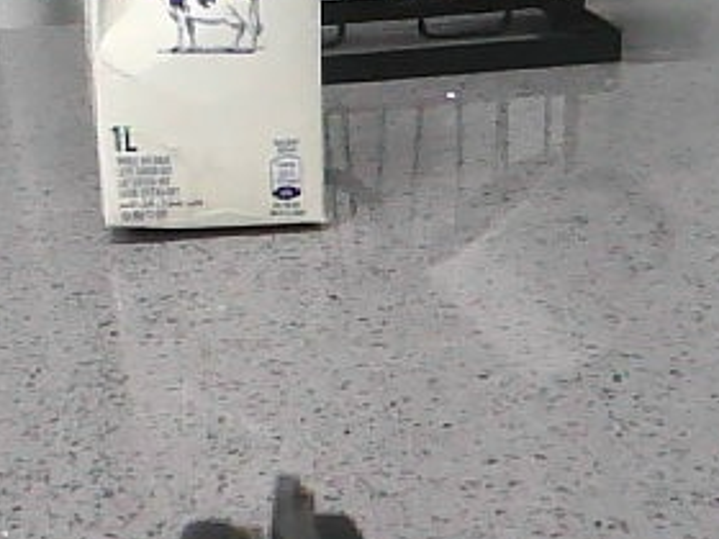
**Is point (532, 445) nearer to the point the photo was taken from than point (650, 37)?**
Yes.

**Find the depth of point (363, 345). Roughly is fine. Don't use digits.**
Three hundred forty-five millimetres.

**So how far away from us is point (237, 329) in this picture? Roughly is fine. Don't use digits.**
Three hundred fifty-eight millimetres.

**How much is the distance from point (145, 116) to point (363, 345)? Roughly is fine. Don't use digits.**
One hundred fourteen millimetres.

**What is the Euclidean distance between point (237, 329) and point (52, 368)? Roughly is fine. Don't use digits.**
Fifty-four millimetres.

**If I drew a straight line from point (650, 37) to point (532, 445), how long would it be? Roughly is fine. Don't use digits.**
Four hundred seventeen millimetres.

**How far from the camera would you say point (145, 116) is? Roughly is fine. Don't use digits.**
Four hundred one millimetres.

